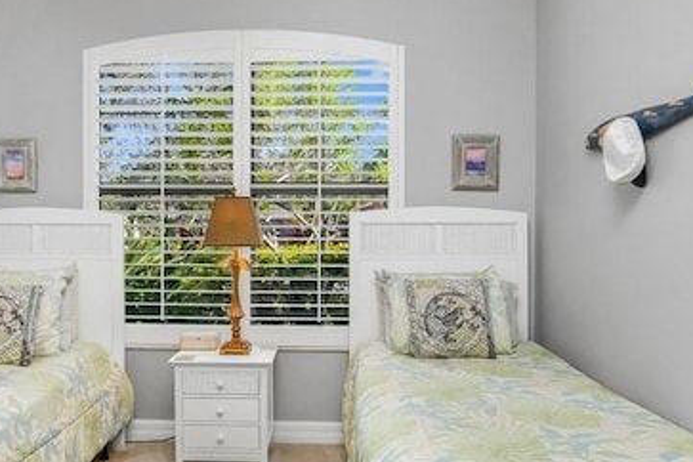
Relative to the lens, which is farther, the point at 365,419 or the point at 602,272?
the point at 602,272

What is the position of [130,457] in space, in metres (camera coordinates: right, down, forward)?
(-1.11, 1.16, 3.44)

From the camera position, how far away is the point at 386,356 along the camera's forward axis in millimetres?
3178

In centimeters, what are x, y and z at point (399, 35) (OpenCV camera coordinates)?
(28, -106, 373)

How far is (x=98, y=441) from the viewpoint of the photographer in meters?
3.10

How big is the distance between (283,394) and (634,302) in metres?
1.91

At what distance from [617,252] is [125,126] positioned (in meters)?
2.53

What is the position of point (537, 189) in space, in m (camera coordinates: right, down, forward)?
(1.01, -0.22, 3.76)

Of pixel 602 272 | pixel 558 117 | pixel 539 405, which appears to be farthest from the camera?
pixel 558 117

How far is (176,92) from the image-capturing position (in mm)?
3682

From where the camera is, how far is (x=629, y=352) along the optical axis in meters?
2.62

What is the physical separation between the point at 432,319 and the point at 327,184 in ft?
3.19

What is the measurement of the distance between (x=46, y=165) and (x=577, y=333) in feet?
9.36

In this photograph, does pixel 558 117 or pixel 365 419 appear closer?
pixel 365 419

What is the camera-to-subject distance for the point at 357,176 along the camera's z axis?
3.73 metres

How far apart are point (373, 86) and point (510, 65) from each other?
74 cm

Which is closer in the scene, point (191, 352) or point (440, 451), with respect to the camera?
point (440, 451)

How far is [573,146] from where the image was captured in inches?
126

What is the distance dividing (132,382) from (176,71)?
1.72 metres

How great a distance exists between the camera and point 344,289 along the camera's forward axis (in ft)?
12.2

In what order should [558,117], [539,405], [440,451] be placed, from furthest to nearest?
[558,117] > [539,405] > [440,451]

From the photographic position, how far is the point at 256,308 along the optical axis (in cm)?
371

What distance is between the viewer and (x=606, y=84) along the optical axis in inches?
112
